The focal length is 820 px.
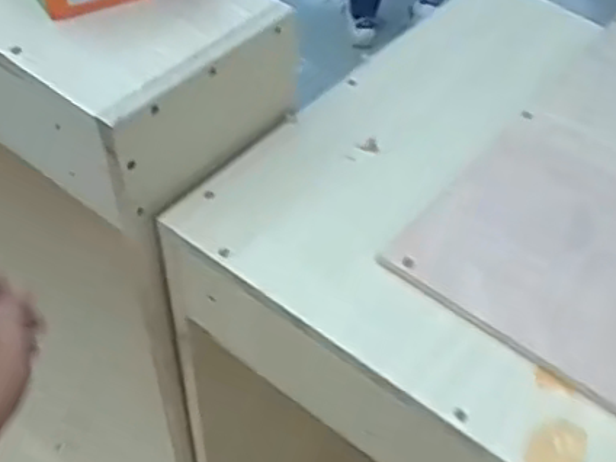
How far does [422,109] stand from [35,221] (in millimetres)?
1432

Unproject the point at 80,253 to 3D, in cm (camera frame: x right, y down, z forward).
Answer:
(-53.5, 5.5, 199.8)

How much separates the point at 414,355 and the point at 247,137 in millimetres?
259

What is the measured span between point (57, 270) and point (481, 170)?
4.864 feet

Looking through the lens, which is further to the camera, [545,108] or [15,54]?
[545,108]

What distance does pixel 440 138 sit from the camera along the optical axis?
2.420ft

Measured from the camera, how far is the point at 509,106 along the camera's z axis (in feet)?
2.513

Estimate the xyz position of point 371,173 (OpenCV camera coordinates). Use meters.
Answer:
(0.056, -0.050, 0.716)

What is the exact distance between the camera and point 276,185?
70.9 cm

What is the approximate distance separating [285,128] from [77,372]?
3.173ft

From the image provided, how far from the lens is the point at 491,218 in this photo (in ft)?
2.230

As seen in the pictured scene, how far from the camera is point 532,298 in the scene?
24.76 inches

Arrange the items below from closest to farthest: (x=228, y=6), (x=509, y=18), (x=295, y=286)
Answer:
(x=295, y=286)
(x=228, y=6)
(x=509, y=18)

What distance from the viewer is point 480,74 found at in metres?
0.788

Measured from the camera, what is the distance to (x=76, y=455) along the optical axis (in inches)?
60.02

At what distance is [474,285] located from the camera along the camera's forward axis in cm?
63.7

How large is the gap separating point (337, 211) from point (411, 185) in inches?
2.76

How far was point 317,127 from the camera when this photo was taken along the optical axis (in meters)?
0.760

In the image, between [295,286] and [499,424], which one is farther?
[295,286]

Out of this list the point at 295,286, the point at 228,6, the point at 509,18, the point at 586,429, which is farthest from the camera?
the point at 509,18

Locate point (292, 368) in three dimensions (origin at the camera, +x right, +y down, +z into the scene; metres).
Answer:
(-0.011, 0.113, 0.670)

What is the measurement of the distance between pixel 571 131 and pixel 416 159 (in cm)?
15.6
